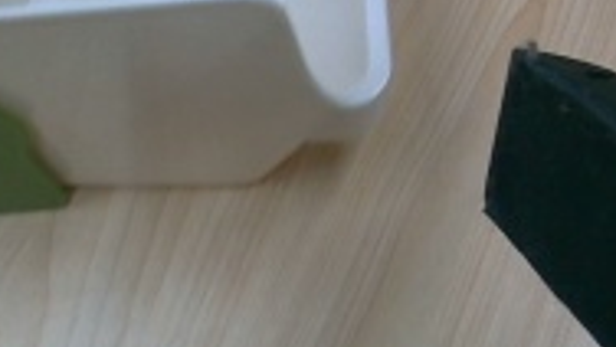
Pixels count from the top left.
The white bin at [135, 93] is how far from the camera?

About 19.1 cm.

